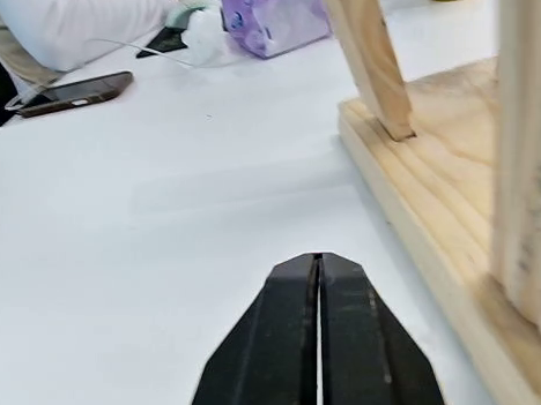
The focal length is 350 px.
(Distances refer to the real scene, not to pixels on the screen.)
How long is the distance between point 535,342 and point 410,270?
68 millimetres

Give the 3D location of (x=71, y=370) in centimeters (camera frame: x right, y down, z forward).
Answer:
(-9.5, 8.1, 17.3)

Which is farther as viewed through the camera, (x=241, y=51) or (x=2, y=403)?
(x=241, y=51)

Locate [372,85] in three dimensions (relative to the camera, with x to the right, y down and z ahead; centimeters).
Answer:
(5.6, -6.3, 19.2)

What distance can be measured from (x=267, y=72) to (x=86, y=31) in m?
0.408

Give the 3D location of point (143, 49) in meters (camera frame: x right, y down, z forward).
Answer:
(-0.211, -0.258, 0.662)

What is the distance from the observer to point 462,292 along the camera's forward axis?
0.387 ft

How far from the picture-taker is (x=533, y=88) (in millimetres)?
73

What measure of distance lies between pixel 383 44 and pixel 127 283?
192mm

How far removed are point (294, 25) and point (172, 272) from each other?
0.374 metres

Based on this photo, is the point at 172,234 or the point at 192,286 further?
the point at 172,234

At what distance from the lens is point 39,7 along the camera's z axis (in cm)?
64.8

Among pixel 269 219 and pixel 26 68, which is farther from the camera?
pixel 26 68

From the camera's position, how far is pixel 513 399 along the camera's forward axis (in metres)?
0.097

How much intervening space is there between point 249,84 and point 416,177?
285 mm

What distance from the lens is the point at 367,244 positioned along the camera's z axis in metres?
0.183

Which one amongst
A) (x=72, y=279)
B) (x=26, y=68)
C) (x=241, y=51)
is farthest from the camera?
(x=26, y=68)

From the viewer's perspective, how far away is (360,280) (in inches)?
2.89

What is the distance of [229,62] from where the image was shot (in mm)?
499

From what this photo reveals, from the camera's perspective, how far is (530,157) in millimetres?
78

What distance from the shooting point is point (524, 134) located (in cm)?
7.9

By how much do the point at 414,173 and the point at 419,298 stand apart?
0.219 feet

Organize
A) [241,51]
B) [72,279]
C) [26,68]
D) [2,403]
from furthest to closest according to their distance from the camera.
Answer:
[26,68] → [241,51] → [72,279] → [2,403]
